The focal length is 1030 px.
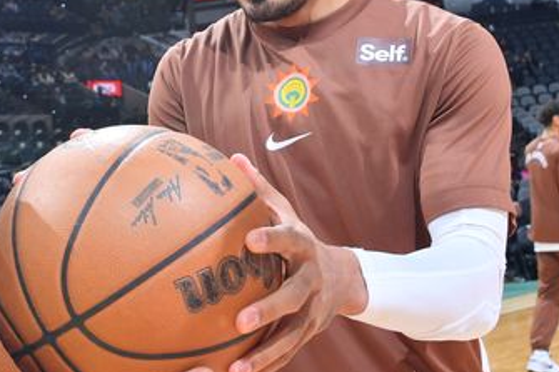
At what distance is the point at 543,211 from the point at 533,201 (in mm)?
120

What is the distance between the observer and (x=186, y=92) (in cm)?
205

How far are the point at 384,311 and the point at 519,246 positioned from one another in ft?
41.7

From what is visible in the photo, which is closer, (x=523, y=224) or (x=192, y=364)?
(x=192, y=364)

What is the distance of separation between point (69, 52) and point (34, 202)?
2268 cm

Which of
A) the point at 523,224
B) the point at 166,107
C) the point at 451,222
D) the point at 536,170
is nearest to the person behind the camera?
the point at 451,222

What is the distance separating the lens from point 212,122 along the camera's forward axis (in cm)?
200

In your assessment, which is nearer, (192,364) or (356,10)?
(192,364)

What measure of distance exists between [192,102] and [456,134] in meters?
0.55

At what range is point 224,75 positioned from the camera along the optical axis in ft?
6.62

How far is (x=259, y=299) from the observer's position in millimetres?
1363

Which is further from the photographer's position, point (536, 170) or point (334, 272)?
point (536, 170)

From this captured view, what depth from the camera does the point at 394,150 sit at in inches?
72.4

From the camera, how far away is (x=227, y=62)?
2.04 meters

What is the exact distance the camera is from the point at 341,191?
1856 millimetres

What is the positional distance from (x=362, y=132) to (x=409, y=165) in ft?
0.33

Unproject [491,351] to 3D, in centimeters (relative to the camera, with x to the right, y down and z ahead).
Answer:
(172, 134, 876)

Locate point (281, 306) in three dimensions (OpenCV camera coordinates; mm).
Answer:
(1, 155, 1355)

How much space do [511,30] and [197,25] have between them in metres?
7.04

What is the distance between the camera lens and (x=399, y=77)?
1865mm

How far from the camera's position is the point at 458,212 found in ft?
5.65

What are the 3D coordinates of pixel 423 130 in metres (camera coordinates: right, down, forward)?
(0.25, -0.10, 1.85)

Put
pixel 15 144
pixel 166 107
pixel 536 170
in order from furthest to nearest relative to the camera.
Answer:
pixel 15 144, pixel 536 170, pixel 166 107
